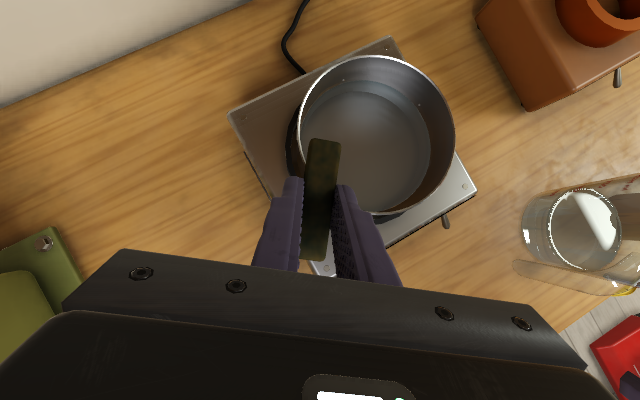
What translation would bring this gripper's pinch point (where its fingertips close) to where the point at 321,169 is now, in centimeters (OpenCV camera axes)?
(0.3, -1.8, -0.7)

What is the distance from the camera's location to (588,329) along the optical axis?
134.2cm

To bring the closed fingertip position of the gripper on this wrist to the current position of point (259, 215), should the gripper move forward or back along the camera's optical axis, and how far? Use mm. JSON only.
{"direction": "forward", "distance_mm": 162}

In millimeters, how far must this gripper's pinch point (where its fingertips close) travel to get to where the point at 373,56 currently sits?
124

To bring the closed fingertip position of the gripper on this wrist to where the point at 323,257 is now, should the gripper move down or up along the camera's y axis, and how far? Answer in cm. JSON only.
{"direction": "down", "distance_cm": 3.6}

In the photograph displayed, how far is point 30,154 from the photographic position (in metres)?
0.325

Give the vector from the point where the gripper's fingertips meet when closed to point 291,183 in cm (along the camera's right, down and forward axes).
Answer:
(-1.4, -0.8, -2.0)

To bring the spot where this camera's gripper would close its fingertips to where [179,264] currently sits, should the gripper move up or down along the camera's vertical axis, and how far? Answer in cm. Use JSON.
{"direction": "down", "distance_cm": 1.6}

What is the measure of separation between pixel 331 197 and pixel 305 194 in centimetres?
1.6

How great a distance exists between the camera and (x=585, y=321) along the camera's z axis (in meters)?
1.343

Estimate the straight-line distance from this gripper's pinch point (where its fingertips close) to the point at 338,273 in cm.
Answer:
6.8

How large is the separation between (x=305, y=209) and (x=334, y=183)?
2.4 cm

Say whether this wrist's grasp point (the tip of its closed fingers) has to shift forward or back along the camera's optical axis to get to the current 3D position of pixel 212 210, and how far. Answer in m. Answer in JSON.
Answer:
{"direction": "forward", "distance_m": 0.157}

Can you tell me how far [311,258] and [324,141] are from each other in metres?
0.072

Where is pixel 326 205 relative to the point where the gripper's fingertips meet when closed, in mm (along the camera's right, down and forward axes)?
(6, 4, -8)

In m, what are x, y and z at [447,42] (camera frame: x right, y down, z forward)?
(0.172, -0.213, 0.394)

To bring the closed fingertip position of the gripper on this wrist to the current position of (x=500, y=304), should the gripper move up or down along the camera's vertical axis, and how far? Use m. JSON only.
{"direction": "down", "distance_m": 0.030}

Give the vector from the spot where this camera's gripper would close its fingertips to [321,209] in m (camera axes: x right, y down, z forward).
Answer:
(0.003, 0.007, -0.009)

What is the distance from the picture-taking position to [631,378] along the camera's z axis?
24.4 cm

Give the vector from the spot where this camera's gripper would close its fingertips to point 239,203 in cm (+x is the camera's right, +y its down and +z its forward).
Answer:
(-9.4, 0.5, 16.1)
